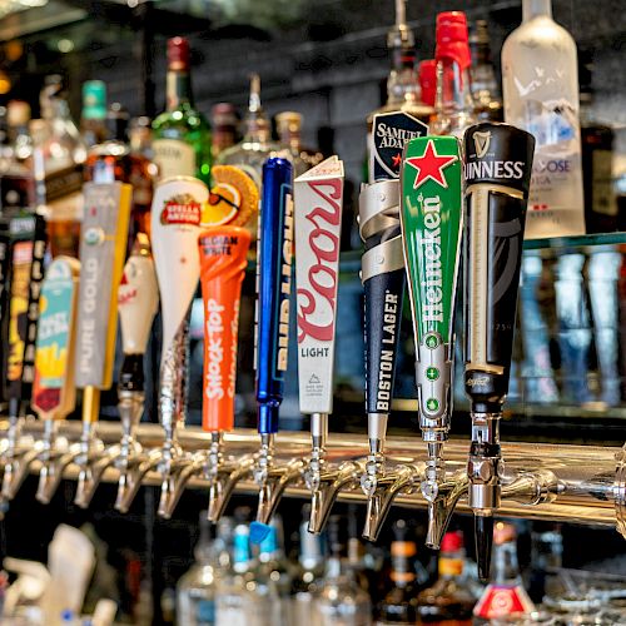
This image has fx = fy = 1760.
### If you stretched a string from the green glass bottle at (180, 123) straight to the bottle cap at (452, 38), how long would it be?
about 0.51 metres

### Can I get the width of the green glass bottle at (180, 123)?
about 0.07 metres

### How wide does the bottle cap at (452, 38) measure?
about 0.03 metres

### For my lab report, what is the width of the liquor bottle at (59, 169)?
about 0.06 metres

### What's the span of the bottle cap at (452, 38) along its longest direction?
about 0.06 metres

